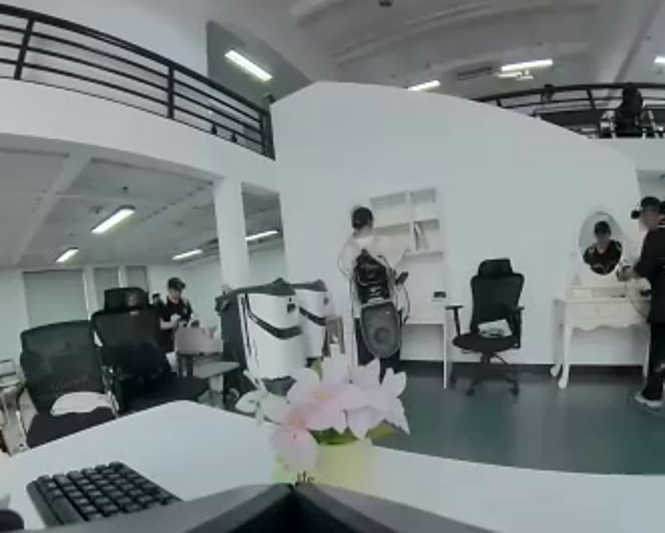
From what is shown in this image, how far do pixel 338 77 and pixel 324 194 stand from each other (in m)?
3.76

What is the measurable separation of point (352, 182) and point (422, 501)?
3.23 metres

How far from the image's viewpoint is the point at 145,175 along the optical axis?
2997 mm

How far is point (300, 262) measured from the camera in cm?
354.7

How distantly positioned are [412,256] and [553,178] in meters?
1.47

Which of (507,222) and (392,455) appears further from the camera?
(507,222)

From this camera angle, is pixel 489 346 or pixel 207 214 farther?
pixel 207 214

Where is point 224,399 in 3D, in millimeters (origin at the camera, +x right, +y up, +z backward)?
(-965, -1164, -2405)

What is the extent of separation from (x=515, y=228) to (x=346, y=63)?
4932mm

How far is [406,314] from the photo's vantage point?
288.1 centimetres

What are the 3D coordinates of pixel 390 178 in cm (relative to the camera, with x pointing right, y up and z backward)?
(58.6, 89.5, -311.0)

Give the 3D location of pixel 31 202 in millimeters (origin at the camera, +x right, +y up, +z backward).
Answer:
(-3423, 963, -2612)

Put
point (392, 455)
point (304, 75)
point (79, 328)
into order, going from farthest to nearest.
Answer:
point (304, 75) > point (79, 328) > point (392, 455)

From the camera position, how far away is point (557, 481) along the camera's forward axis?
0.848 ft

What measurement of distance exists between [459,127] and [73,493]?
342.4 centimetres

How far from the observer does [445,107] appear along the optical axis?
114.10 inches

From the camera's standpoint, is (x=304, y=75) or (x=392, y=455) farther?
(x=304, y=75)

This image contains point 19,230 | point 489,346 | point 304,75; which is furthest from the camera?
point 304,75

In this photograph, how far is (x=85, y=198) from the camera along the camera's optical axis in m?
2.86

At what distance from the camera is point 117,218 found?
3.31m

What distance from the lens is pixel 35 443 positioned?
82.0 cm

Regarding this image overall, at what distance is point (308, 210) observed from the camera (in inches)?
138.80

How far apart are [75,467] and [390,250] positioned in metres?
2.88
